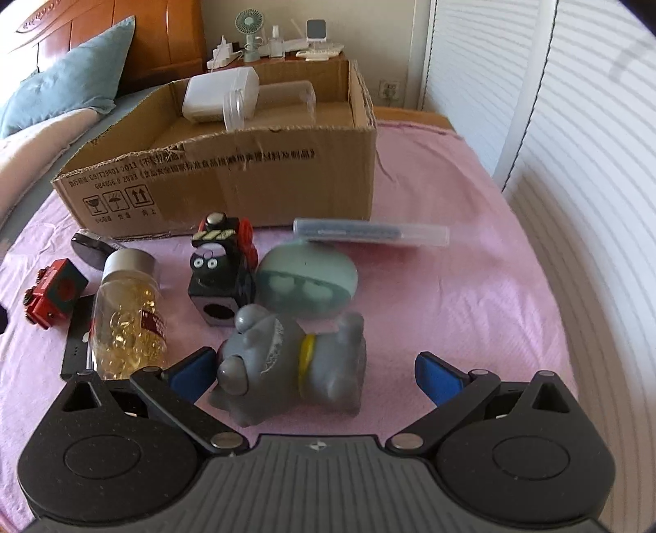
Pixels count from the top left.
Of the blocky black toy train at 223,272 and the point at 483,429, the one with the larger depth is the blocky black toy train at 223,272.
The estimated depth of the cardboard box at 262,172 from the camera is 17.6 centimeters.
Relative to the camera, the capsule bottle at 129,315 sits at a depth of 13.4 centimeters.
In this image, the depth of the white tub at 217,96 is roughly 29.1 centimeters.
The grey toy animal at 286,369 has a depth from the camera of 12.0 centimeters.
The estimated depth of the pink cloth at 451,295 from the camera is 18.1 centimeters.
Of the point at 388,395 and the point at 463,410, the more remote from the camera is the point at 388,395.
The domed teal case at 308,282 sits 16.5 centimeters from the camera.
